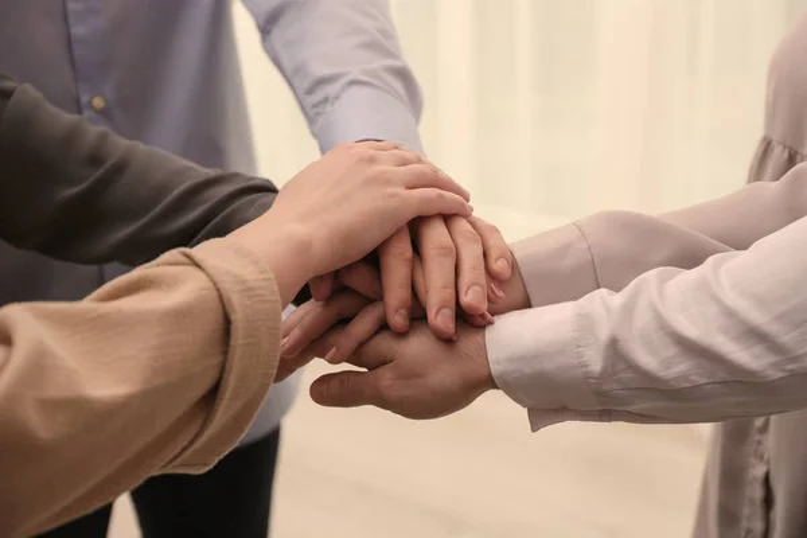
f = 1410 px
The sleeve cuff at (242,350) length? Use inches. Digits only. 6.3
